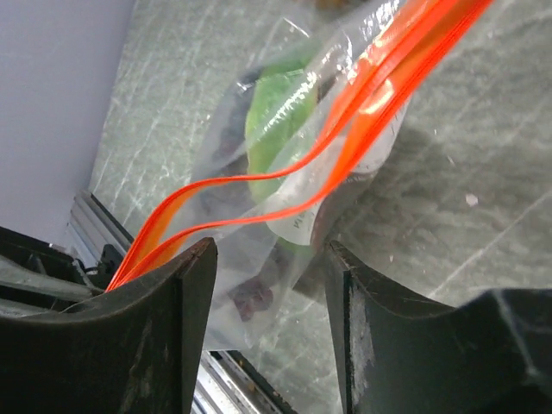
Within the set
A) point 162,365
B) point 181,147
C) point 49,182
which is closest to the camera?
point 162,365

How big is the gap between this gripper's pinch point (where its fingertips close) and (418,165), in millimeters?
147

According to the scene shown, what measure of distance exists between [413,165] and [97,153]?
630 mm

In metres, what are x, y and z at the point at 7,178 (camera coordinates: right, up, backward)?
(-0.481, 0.046, -0.586)

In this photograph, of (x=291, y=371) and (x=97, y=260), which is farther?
(x=97, y=260)

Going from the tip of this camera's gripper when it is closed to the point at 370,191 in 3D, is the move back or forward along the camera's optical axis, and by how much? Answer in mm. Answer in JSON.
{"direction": "forward", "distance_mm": 119}

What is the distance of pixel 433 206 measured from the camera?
0.777 feet

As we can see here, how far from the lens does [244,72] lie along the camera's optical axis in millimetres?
379

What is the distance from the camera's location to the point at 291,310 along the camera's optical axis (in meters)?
0.309

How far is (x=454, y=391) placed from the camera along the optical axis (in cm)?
3.8

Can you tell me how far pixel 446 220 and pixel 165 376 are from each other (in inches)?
8.40

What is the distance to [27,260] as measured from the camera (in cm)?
20.5

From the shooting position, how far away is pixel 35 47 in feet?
1.785

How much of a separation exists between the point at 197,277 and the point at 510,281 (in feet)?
0.643

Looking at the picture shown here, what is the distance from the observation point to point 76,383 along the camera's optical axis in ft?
0.146

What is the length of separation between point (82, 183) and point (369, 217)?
624 mm

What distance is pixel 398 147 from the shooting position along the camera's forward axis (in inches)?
10.13

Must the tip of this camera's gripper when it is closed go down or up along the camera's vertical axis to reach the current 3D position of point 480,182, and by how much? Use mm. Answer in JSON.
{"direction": "up", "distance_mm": 31}

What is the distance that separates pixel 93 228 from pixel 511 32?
64.5 cm

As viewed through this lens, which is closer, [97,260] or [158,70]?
[158,70]

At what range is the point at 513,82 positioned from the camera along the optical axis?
0.694 ft

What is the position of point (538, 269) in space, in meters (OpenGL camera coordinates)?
(0.149, -0.038, -0.195)

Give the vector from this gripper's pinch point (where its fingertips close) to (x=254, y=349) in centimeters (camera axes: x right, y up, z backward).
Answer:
(-2.5, -12.7, -18.4)

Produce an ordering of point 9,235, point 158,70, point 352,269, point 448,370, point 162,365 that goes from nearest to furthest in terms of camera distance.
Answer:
point 448,370 < point 162,365 < point 352,269 < point 9,235 < point 158,70

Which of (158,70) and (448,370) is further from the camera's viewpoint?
(158,70)

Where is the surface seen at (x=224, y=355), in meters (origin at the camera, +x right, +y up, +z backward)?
(-0.062, -0.162, -0.361)

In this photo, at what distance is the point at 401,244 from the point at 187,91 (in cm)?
34.5
